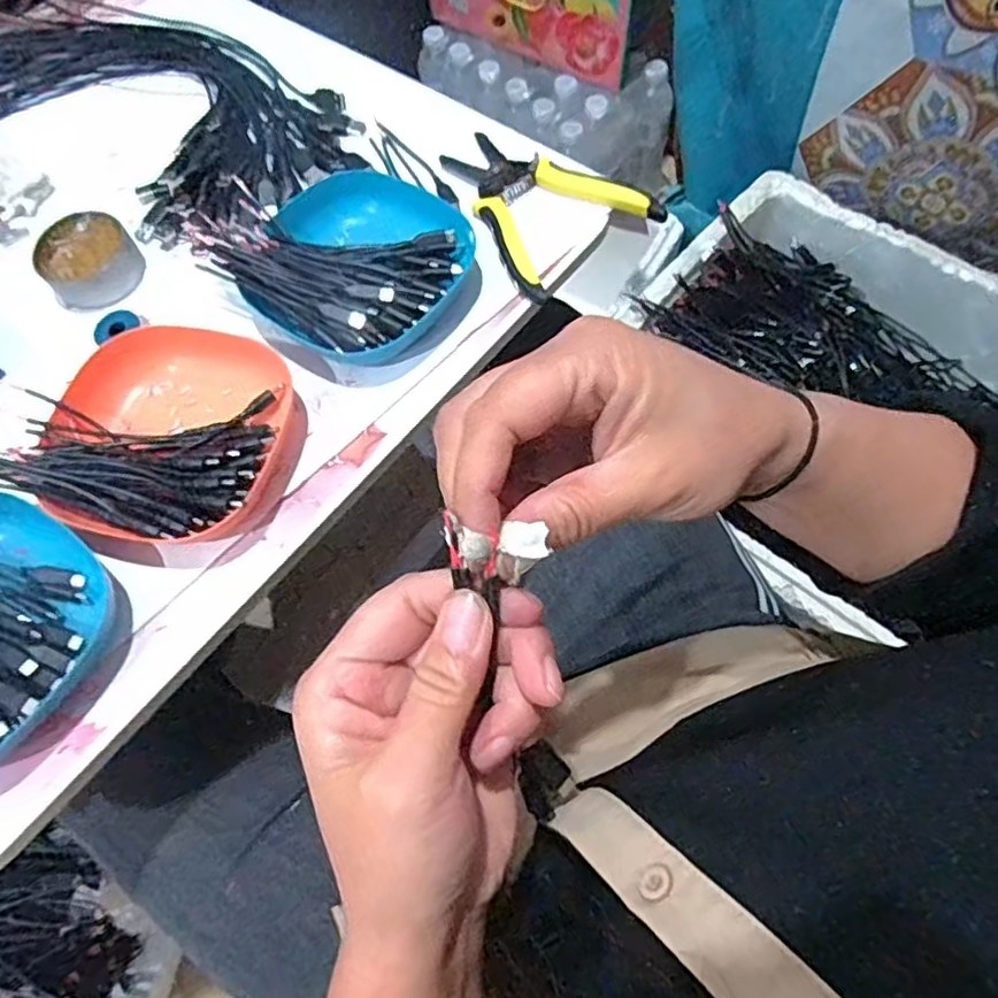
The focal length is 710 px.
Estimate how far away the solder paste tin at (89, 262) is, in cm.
49.5
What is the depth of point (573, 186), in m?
0.499
